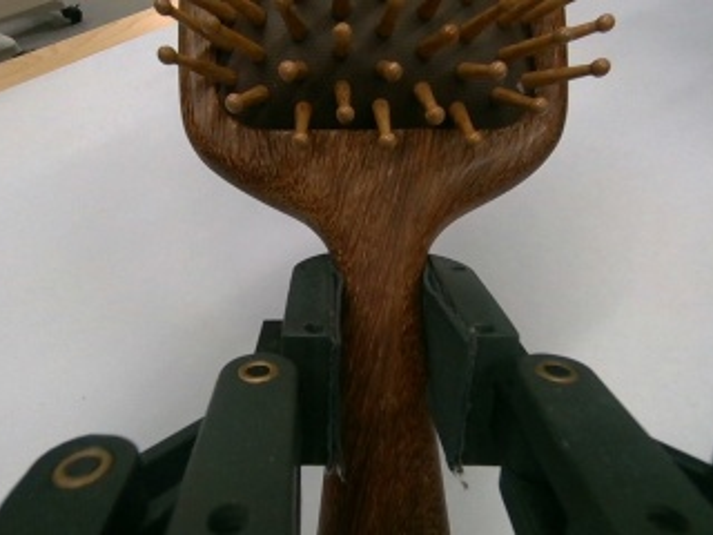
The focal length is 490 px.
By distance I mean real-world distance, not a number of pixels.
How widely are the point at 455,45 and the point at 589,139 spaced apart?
0.661ft

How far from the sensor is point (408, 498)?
8.0cm

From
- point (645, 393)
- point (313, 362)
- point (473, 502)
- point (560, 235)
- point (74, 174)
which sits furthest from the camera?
point (74, 174)

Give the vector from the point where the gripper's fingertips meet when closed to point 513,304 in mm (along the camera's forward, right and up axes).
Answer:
(79, 58, -7)

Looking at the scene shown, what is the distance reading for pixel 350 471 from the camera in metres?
0.080

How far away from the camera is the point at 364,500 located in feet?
0.261

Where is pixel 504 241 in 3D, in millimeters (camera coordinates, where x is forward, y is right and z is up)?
(214, 64, 11)

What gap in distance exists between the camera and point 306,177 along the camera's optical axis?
85 millimetres

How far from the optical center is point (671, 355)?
177 millimetres

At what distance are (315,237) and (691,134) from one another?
0.203 m

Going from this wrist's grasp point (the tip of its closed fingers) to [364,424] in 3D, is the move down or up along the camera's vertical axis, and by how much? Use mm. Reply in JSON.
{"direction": "down", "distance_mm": 19}

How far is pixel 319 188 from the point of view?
0.278 ft

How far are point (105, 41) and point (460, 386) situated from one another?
416 millimetres

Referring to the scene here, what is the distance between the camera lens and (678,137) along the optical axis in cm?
25.6

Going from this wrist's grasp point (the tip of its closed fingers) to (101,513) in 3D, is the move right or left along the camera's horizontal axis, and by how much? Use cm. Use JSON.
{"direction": "left", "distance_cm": 2.9}

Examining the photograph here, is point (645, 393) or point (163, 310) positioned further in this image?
point (163, 310)

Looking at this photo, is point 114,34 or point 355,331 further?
point 114,34

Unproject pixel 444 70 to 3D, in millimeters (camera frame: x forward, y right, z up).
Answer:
(86, 15, 35)

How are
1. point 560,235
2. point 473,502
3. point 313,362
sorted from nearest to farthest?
point 313,362 → point 473,502 → point 560,235

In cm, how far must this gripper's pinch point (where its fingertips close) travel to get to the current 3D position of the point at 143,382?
10.8

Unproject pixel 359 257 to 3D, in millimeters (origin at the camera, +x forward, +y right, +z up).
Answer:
(86, 0, 2)

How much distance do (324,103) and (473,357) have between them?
49 millimetres

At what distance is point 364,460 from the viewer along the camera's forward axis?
0.264ft

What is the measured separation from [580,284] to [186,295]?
0.529 ft

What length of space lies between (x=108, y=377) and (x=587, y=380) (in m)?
0.168

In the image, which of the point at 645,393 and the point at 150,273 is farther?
the point at 150,273

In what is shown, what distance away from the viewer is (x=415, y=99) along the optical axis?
85 mm
